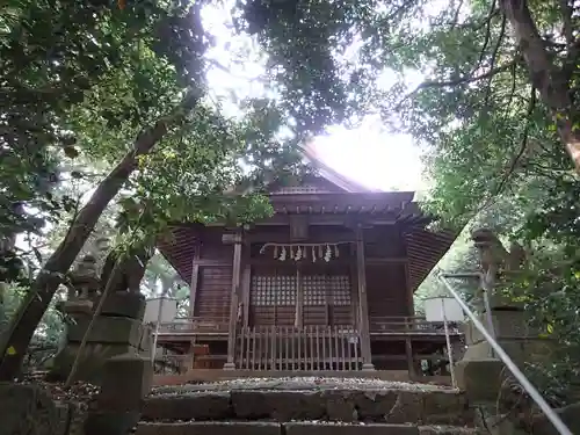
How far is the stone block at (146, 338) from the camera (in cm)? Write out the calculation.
Endpoints: (149, 324), (143, 352)
True size: about 27.4 cm
Size in the image = sqrt((149 - 143)^2 + (352 - 324)^2) = 29 px
Focal length: about 430 px
Distance from the camera = focal length * true size / size in the image = 430 * 27.4 / 29 = 406.3 cm
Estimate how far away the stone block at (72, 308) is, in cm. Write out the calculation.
Endpoints: (55, 307), (93, 307)
True size: about 33.5 cm
Size in the image = 93 - 55 = 38 px
Distance from the camera = focal length * true size / size in the image = 430 * 33.5 / 38 = 379.1 cm
